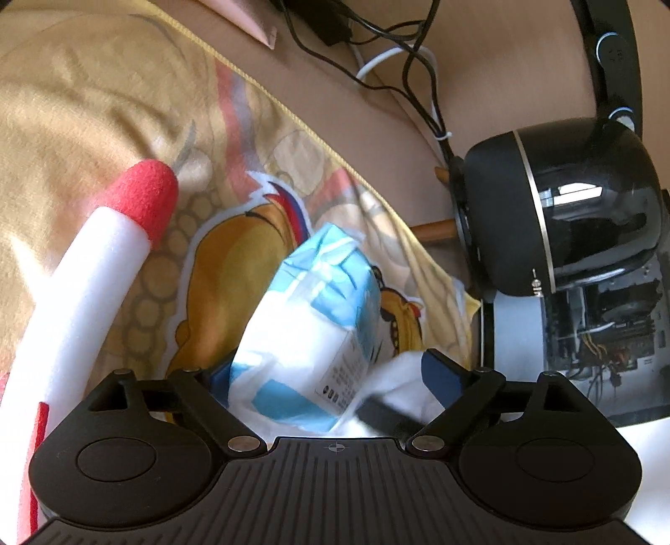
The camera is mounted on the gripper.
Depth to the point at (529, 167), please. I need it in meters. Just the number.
0.251
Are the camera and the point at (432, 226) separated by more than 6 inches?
Yes
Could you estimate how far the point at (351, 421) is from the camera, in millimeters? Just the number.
177
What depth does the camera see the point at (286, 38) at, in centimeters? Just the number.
21.9
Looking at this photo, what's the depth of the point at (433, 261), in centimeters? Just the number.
35.3
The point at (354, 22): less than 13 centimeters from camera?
No
